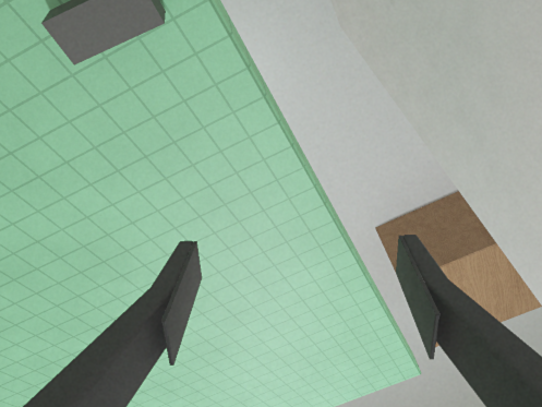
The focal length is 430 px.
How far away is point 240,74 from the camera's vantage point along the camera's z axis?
22.4cm

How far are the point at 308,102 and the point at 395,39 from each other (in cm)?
69.4

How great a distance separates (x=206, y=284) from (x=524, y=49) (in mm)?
282

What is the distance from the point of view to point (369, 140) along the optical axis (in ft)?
4.753

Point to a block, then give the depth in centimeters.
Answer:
(105, 16), 18.2 centimeters

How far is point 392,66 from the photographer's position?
73.6 centimetres

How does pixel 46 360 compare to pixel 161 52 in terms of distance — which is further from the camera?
pixel 46 360

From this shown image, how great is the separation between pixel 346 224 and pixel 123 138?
1529mm

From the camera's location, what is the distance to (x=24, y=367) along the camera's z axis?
37.2 centimetres

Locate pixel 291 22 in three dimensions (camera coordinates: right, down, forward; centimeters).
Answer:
(5.6, -48.4, 114.5)

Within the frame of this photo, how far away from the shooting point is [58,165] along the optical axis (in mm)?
245

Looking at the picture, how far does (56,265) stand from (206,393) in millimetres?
236

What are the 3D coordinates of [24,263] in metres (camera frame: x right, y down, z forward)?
(-0.161, 0.039, 0.292)

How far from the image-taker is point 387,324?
421mm

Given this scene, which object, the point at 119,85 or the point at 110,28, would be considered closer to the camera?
the point at 110,28

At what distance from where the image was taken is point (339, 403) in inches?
20.89

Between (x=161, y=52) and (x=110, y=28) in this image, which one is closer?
(x=110, y=28)

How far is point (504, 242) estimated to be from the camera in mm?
547
